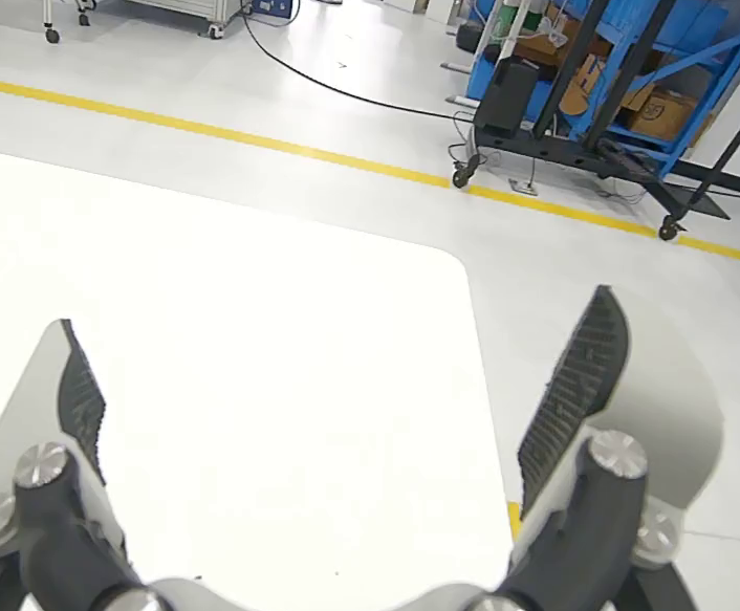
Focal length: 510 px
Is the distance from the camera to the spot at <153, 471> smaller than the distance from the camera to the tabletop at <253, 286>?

yes

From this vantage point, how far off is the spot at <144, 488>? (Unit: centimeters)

approximately 27.8 cm

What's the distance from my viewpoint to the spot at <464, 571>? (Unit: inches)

approximately 12.0 in

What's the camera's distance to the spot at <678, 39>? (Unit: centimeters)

approximately 241.9 cm

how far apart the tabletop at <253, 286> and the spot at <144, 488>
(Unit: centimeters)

approximately 18.9 cm

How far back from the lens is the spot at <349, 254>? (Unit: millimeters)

approximately 486 mm

